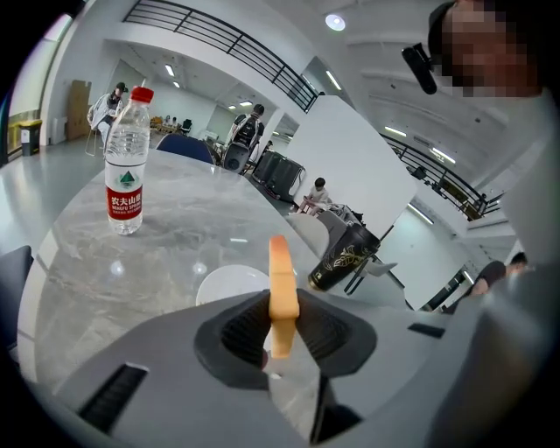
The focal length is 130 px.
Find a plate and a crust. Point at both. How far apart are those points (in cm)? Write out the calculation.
Plate: pixel (223, 284), depth: about 19.3 cm
Crust: pixel (282, 284), depth: about 10.5 cm
Offset across the image: about 10.5 cm
Depth offset = 19.3 - 10.5 = 8.8 cm
Straight-line distance = sqrt(offset across the image^2 + depth offset^2) = sqrt(10.5^2 + 8.8^2) = 13.7 cm
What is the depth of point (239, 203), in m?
0.48
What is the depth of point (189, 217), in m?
0.28
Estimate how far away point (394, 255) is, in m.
3.71
